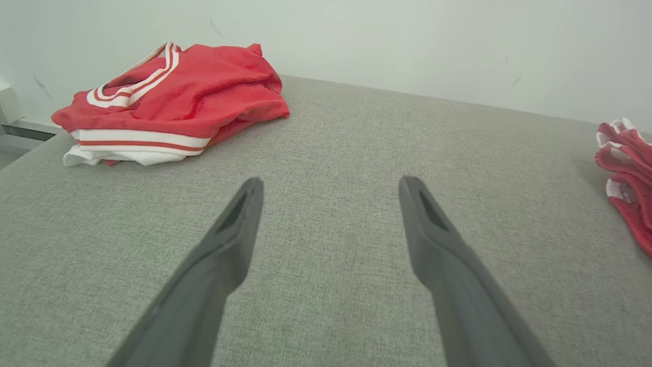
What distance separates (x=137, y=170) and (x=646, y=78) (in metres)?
0.811

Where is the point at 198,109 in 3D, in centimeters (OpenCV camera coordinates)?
(-12.1, -7.1, 31.2)

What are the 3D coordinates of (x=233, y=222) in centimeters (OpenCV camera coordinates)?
(-2.5, 1.0, 9.0)

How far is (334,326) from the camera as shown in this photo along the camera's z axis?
0.632ft

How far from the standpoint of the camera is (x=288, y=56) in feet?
2.145

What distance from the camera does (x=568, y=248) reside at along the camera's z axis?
0.240 meters

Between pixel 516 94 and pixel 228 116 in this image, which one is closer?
pixel 228 116

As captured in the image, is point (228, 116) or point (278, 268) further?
point (228, 116)

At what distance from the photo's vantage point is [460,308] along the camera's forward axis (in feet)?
0.225

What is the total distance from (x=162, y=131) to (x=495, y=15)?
0.569 metres

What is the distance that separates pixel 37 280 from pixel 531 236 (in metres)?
0.340

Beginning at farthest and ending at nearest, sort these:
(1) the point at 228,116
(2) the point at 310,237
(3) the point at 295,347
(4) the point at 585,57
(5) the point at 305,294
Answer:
(4) the point at 585,57 > (1) the point at 228,116 > (2) the point at 310,237 > (5) the point at 305,294 > (3) the point at 295,347

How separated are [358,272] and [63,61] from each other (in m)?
0.882

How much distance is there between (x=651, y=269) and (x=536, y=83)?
1.559ft

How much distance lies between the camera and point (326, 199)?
10.37 inches

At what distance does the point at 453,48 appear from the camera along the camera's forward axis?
1.949 feet

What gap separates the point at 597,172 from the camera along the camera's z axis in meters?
0.322

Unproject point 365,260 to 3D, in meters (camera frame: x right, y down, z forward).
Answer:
(0.027, 0.052, 0.224)

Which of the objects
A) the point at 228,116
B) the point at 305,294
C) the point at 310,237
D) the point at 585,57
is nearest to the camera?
the point at 305,294

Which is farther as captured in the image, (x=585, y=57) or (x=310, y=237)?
(x=585, y=57)

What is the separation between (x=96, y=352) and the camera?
0.175 metres

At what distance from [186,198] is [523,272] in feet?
0.822

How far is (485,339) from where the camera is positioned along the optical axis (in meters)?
0.061
